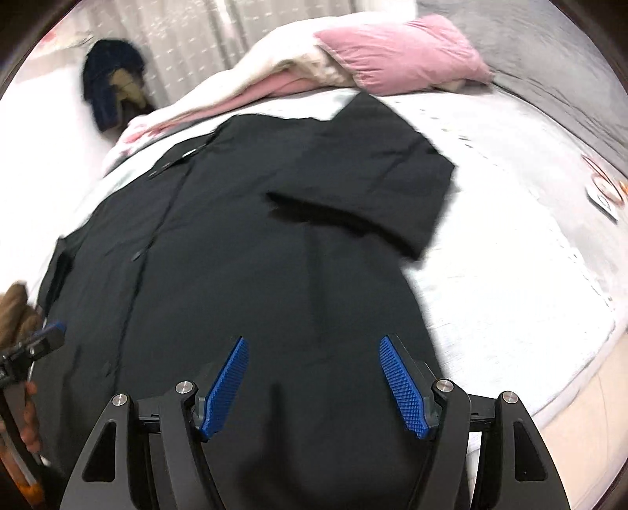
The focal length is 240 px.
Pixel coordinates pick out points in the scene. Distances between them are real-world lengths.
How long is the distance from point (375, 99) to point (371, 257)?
0.970ft

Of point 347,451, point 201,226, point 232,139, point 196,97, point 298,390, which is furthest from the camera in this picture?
point 196,97

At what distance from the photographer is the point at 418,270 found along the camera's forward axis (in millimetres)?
194

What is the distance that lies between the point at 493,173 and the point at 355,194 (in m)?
0.249

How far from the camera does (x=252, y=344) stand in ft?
0.536

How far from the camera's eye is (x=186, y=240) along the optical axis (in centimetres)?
24.1

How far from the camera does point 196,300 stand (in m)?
0.196

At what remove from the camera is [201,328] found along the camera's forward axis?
0.179m

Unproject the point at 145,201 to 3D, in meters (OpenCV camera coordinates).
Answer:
(-0.303, -0.129, 0.336)

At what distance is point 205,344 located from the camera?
0.558 ft

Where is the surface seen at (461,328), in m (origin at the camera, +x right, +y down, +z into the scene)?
(0.110, 0.042, 0.156)

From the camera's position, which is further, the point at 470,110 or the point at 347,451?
the point at 470,110

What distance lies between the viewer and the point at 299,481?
10.0 cm

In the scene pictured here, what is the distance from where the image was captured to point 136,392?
0.150 metres

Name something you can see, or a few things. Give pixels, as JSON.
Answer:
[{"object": "brown garment", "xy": [16, 309]}, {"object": "pink pillow", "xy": [395, 51]}]

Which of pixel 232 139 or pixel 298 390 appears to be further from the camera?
pixel 232 139

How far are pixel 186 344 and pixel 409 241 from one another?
208 mm

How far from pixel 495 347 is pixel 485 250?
101 millimetres
